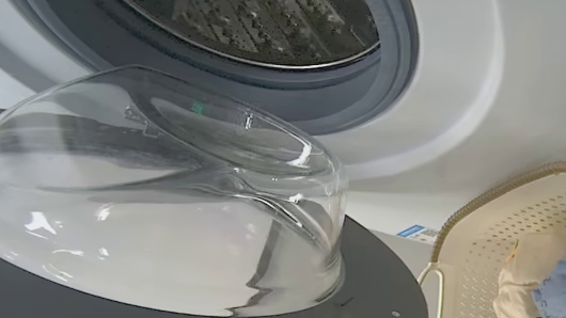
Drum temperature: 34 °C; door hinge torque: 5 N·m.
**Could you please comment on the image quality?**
The image is somewhat soft, with bright reflections on the glass.

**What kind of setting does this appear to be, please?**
It appears to be a laundry area, right in front of an open machine.

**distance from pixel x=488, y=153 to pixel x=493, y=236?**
15.8 cm.

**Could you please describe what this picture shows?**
A washing machine or dryer is seen up close with its clear, bowl-shaped glass door open in front of the metal drum, and a beige perforated basket holding some fabric sits at the right.

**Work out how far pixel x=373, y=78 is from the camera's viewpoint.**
49.1 cm.

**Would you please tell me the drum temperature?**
34 °C

